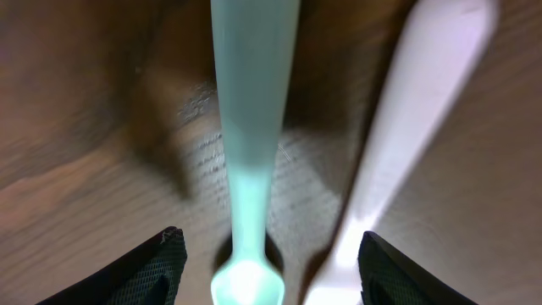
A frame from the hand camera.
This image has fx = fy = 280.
How far from the camera would you say the white fork @ column 450, row 24 is?
Answer: 7.3 cm
Align with the white fork @ column 450, row 24: left or right?
Answer: Right
